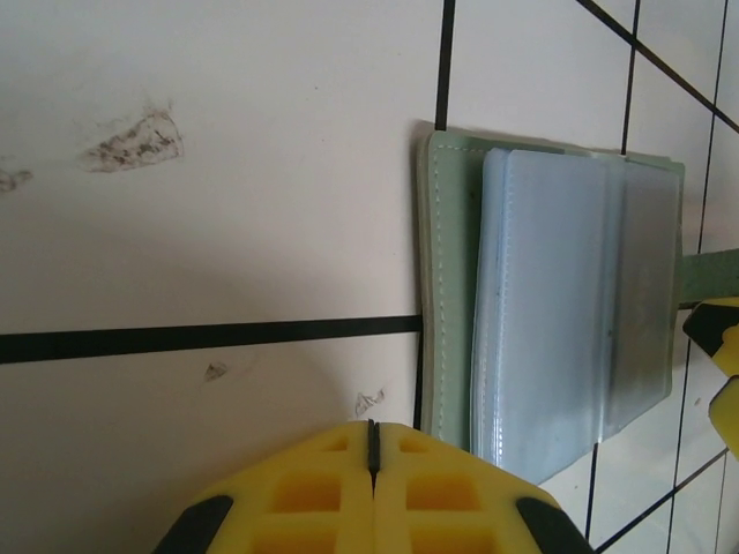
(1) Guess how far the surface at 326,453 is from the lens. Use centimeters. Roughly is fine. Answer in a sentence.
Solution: The distance between the lens and the surface at 326,453 is 8 cm.
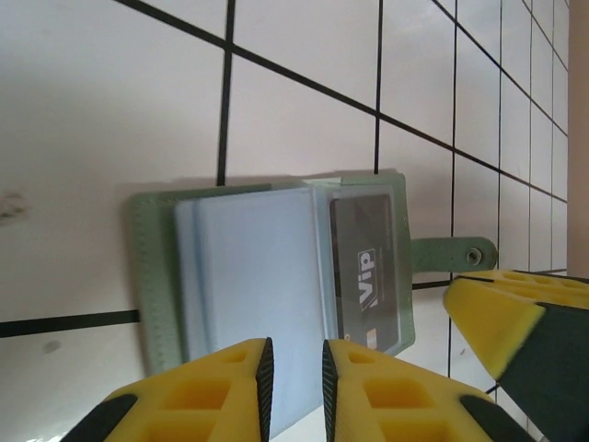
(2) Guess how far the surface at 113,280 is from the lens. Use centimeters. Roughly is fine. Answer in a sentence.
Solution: The distance between the lens and the surface at 113,280 is 11 cm.
